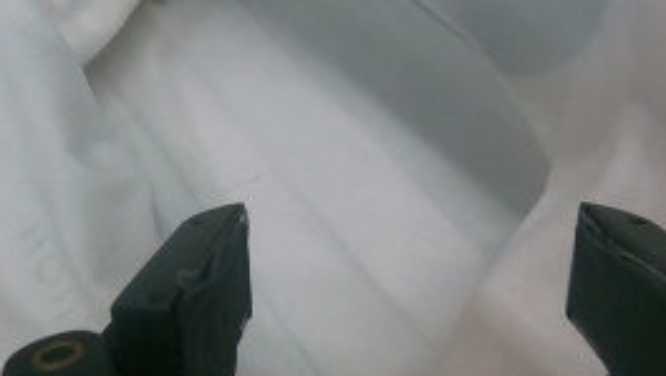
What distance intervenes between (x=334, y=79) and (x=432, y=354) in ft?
0.382

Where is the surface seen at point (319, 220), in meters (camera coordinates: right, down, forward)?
(-0.005, 0.012, 0.200)

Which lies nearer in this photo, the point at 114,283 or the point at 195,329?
the point at 195,329

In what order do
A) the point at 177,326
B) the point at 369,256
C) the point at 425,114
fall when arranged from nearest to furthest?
the point at 177,326, the point at 369,256, the point at 425,114

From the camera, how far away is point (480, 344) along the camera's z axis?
132 millimetres

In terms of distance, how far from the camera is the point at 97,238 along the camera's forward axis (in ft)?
0.554

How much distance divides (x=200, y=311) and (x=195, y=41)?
7.63 inches

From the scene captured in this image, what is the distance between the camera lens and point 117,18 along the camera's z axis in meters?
0.227

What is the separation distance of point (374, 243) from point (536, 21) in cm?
9.1

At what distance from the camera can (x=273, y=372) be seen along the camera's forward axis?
176mm

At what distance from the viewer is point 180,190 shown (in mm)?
211

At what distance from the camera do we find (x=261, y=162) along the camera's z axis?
0.214 m

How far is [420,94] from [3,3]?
156mm

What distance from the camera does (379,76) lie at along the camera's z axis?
224mm

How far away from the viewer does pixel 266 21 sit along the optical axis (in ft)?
0.808

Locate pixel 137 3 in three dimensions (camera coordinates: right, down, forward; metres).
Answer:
(-0.081, -0.076, 0.236)

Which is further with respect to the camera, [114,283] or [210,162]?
[210,162]

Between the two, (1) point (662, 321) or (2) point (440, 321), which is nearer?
(1) point (662, 321)

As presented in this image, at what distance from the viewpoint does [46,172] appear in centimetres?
17.7

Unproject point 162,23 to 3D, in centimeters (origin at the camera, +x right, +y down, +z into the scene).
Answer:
(-7.6, -7.3, 25.3)

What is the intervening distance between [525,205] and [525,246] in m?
0.052

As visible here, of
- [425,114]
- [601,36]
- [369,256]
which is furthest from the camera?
[425,114]

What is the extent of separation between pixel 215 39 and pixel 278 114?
0.051m
